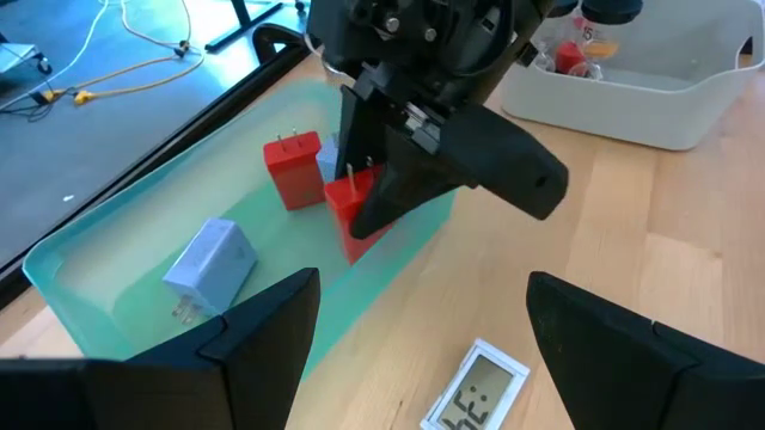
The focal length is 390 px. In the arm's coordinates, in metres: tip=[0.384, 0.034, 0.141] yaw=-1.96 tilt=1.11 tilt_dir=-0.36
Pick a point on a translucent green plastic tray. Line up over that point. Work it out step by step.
Translucent green plastic tray: pixel (72, 269)
Spot straight below the gripper: below the image
Offset right in the image ≈ -0.236 m
Offset up in the image ≈ 0.096 m
Image right, in the arm's axes = (cos(yaw), sin(yaw)) = (cos(-1.96), sin(-1.96)) = (-0.379, -0.925)
Image up, in the arm's axes = (-sin(yaw), cos(yaw)) = (0.925, -0.379)
Move = offset right * image right + offset up * image up = -0.236 * (-0.379, -0.925) + 0.096 * (0.925, -0.379) = (0.178, 0.182) m
New position = tip + move = (0.384, 0.034) + (0.178, 0.182) = (0.562, 0.216) m
Length of the move = sqrt(0.178^2 + 0.182^2) = 0.255 m
Lined up before the move (within 0.02 m)? 0.255 >= 0.02, so no
